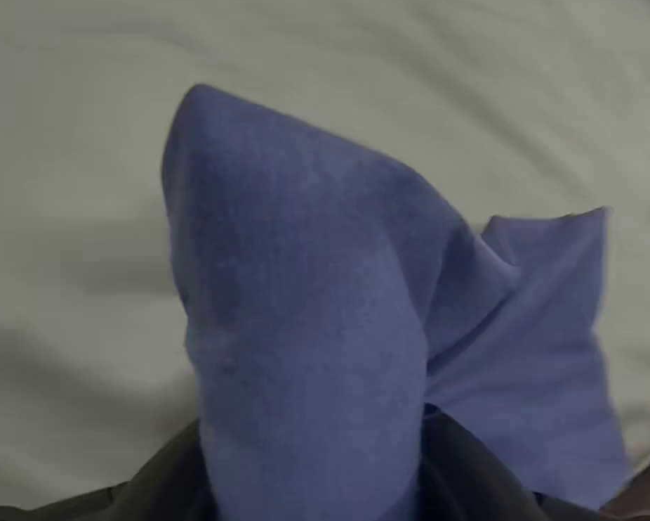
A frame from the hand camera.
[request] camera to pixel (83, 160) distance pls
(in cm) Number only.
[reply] 14.5
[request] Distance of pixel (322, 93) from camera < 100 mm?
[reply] nope
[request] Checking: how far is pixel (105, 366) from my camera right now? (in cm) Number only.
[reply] 13.2
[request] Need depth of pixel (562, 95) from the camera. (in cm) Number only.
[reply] 27.0
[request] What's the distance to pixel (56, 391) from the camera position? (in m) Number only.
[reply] 0.123
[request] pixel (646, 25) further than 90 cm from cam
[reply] nope
